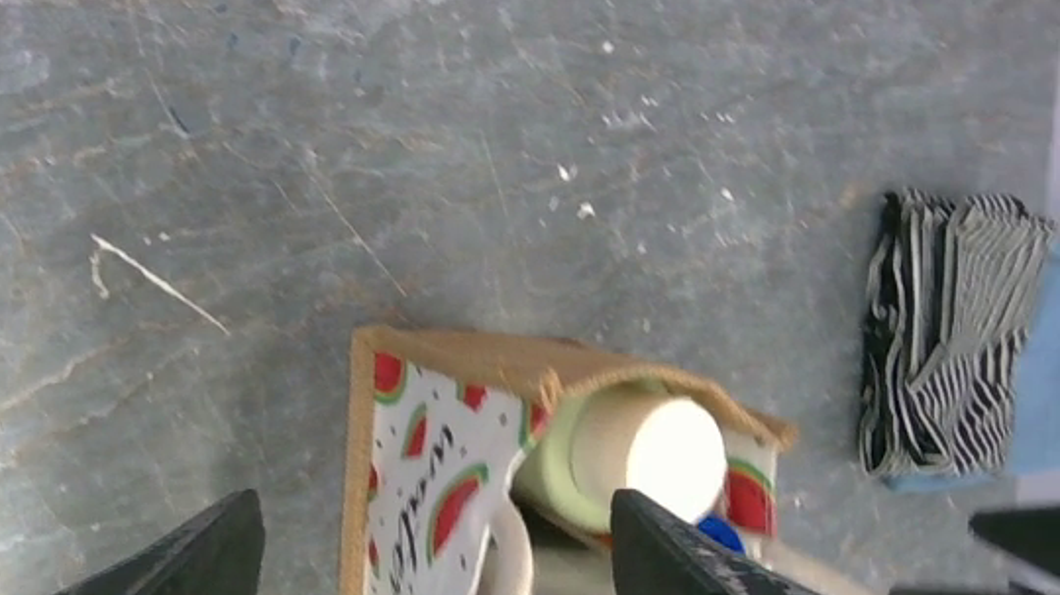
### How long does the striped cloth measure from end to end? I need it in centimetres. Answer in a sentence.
It's about 19.7 cm long.

